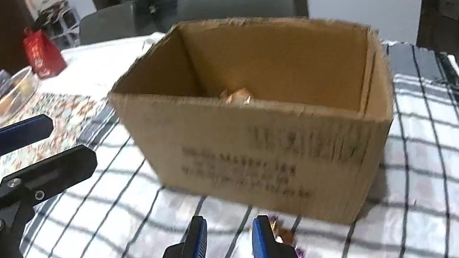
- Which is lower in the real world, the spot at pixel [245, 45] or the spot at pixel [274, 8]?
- It's the spot at pixel [274, 8].
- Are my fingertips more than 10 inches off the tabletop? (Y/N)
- N
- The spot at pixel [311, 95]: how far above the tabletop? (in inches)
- It's 2.0 inches up.
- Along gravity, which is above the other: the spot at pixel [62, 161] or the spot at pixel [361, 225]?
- It's the spot at pixel [62, 161].
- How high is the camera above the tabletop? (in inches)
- The camera is at 10.1 inches.
